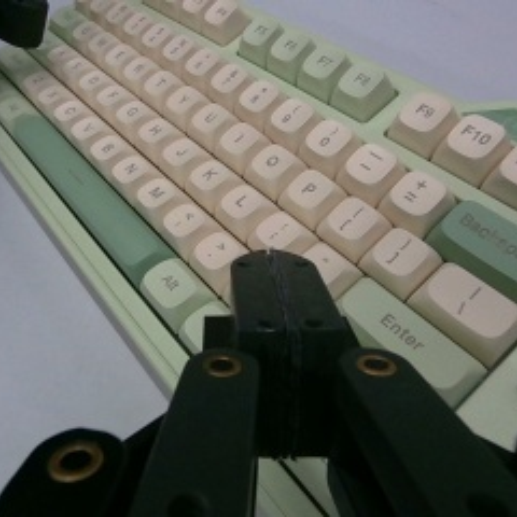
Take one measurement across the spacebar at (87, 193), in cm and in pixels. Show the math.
Actual span ~ 1.6 cm
Opposite edges: (72, 208), (102, 181)
Apparent span = sqrt((102 - 72)**2 + (208 - 181)**2) = 40 px
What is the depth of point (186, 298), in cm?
14.9
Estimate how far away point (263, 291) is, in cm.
8.7
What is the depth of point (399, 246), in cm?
13.9
